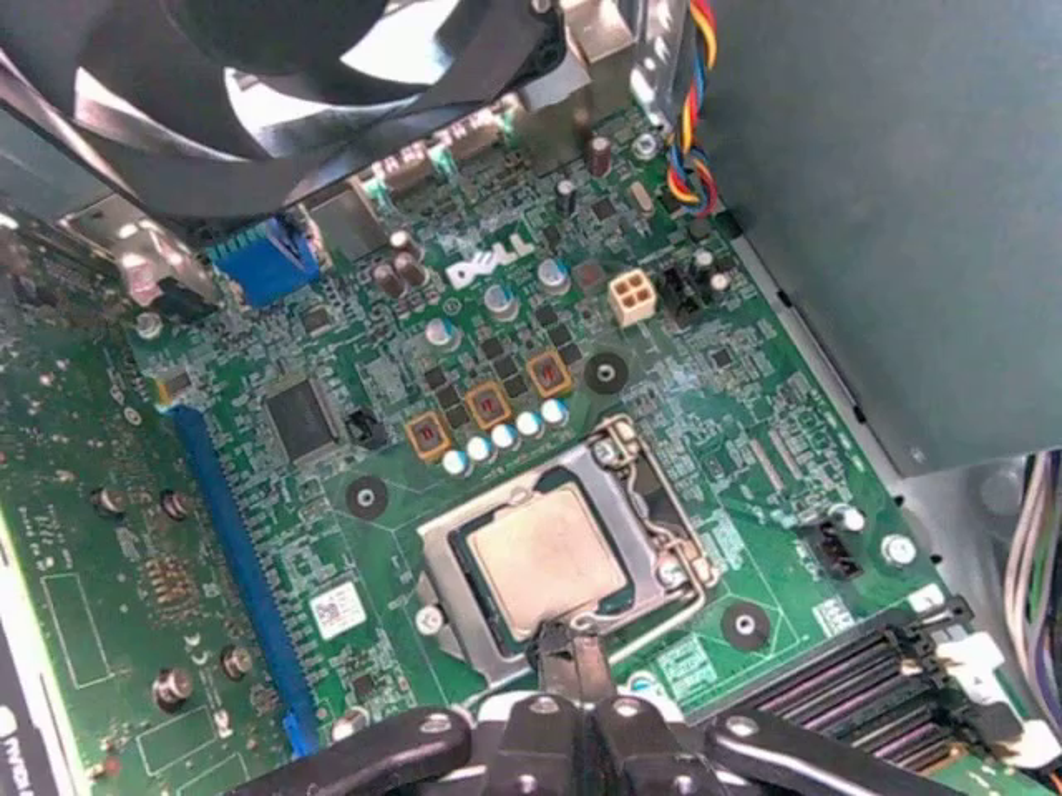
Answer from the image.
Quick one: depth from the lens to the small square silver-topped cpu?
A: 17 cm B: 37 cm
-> A
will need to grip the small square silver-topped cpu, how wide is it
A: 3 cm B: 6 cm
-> A
